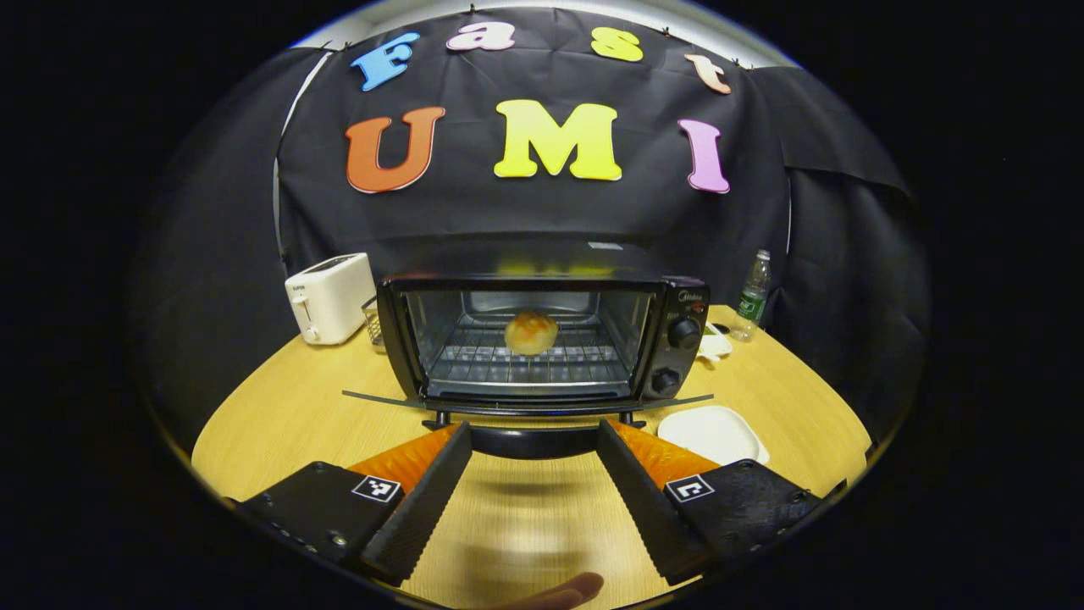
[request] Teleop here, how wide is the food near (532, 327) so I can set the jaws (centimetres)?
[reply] Maybe 6.4 cm.
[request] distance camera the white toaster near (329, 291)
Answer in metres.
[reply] Maybe 0.391 m.
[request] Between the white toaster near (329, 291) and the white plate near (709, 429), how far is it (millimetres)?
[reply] Close to 648 mm.
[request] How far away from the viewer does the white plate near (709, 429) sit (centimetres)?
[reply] Maybe 25.3 cm.
